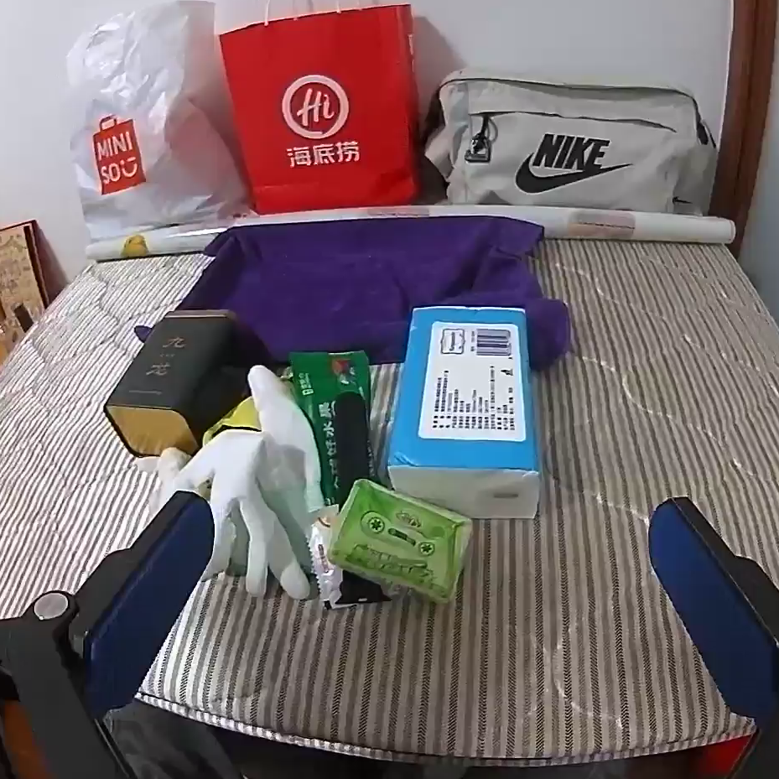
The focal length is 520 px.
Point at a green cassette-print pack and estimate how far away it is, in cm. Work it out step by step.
Pixel: (401, 543)
Edge pixels: (337, 518), (462, 564)
Size in the image = √((462 − 337)² + (564 − 518)²) = 133 px
Real size ≈ 7.5 cm
Depth = focal length × real size ÷ size in the image = 520 × 7.5 ÷ 133 = 29.3 cm
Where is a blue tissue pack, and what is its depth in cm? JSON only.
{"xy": [468, 401], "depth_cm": 32.4}
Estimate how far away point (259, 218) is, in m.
0.608
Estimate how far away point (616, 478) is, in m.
0.341
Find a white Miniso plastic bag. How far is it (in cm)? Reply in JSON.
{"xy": [145, 124], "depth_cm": 53.5}
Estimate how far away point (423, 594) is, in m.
0.286
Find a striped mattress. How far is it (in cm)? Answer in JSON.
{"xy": [656, 367], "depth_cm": 42.6}
